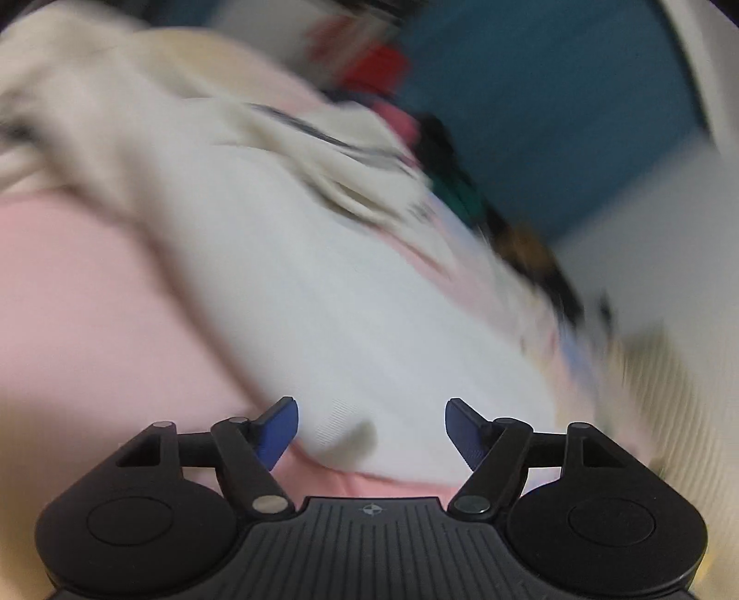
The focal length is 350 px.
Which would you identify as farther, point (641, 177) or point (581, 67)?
point (641, 177)

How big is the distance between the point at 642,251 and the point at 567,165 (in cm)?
68.3

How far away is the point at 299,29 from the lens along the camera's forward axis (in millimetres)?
1179

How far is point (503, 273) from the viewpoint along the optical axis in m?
0.80

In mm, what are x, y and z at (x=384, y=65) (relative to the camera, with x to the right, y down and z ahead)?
(44, -990, 1075)

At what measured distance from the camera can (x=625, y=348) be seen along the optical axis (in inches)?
56.43

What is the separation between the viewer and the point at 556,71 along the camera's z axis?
4.076ft

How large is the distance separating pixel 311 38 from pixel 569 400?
179.0cm

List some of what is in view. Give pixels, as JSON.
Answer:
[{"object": "white garment", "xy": [333, 300]}]

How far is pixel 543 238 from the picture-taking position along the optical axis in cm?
198.4

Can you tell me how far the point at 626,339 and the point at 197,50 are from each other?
2.02 m

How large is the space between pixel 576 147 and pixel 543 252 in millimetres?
669

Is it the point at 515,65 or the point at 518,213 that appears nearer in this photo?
the point at 515,65

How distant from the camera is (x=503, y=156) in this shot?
1646 mm

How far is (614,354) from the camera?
1.46 metres

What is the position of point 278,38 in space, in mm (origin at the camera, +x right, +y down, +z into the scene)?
(-461, -1361, 1202)

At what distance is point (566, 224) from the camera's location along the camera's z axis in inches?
74.60

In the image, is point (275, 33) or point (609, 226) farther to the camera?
point (609, 226)
